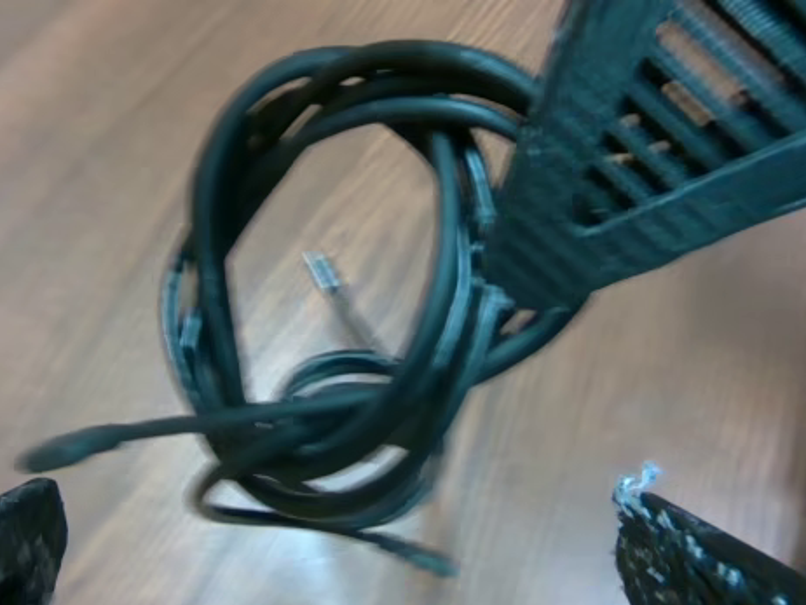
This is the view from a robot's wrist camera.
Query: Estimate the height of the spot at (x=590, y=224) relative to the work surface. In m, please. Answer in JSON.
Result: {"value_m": 0.285}
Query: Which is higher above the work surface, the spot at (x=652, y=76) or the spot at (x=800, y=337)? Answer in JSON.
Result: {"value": "spot at (x=652, y=76)"}
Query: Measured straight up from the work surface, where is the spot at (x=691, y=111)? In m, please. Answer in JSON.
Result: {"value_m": 0.300}
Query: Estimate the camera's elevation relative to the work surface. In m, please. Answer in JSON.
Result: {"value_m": 0.360}
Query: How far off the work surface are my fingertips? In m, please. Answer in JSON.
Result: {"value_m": 0.260}
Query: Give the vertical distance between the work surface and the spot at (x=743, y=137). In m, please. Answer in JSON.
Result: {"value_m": 0.299}
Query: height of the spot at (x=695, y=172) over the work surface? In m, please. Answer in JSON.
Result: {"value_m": 0.293}
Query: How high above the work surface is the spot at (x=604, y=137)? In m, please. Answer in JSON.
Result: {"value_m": 0.296}
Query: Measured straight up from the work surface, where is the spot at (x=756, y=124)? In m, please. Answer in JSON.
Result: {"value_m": 0.300}
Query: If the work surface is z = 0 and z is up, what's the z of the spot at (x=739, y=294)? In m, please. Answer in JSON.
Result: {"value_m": 0.000}
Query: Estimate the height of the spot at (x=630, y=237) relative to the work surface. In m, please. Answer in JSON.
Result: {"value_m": 0.286}
